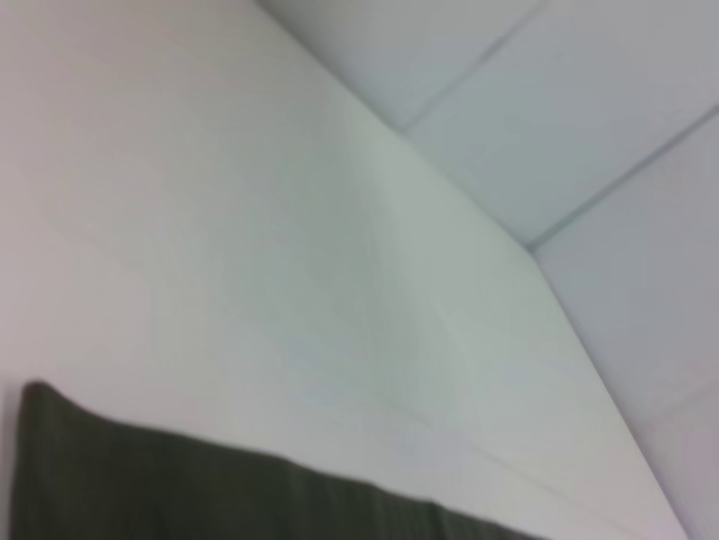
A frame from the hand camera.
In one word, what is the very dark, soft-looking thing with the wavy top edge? Fabric
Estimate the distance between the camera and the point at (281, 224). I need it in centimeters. 51.4
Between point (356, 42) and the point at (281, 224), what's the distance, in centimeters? 47.0
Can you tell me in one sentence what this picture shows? A blurry, tilted view shows a large plain white surface meeting pale grey panels, with a piece of dark greenish fabric along the bottom left.
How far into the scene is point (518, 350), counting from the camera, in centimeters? 78.6
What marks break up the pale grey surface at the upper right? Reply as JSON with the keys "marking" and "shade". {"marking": "straight lines", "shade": "darker grey"}
